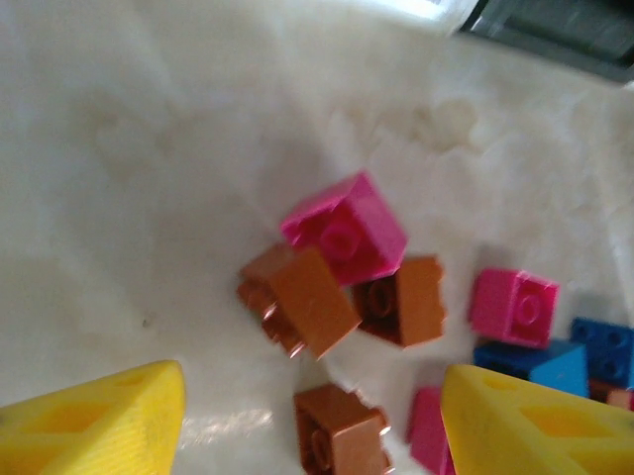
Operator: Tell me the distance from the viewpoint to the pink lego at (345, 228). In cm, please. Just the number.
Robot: 13
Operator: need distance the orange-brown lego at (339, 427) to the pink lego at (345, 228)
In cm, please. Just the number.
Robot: 7
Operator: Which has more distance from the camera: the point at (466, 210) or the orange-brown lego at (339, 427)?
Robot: point at (466, 210)
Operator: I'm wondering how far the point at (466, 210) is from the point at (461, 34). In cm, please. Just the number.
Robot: 8
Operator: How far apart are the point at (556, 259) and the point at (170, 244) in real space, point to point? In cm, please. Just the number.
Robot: 21
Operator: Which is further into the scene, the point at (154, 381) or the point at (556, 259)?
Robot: point at (556, 259)
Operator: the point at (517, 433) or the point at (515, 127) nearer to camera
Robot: point at (517, 433)
